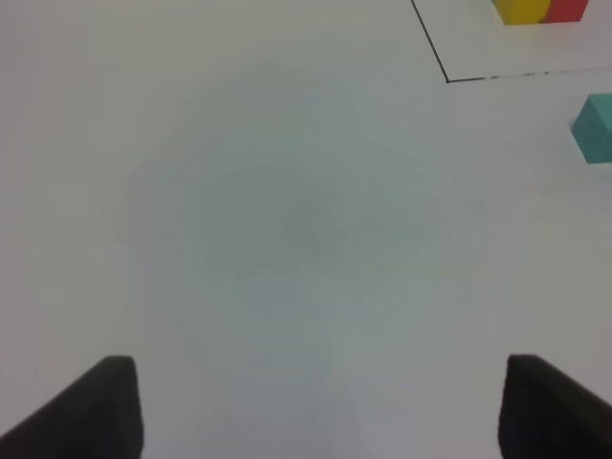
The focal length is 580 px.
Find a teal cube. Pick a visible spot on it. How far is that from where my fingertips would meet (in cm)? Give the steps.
Where the fingertips would meet: pixel (327, 374), depth ≈ 12.4 cm
Teal cube: pixel (595, 127), depth ≈ 46.2 cm
Forward = object depth - fingertip depth = 46.2 - 12.4 = 33.8 cm
Right of the fingertips ≈ 22.0 cm
Down from the fingertips ≈ -11.3 cm
Straight-line distance = √(forward² + right² + down²) = √(33.8² + 22.0² + (-11.3)²) = 41.9 cm
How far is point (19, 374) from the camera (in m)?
0.347
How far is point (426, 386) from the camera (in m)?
0.353
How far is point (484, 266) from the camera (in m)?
0.410
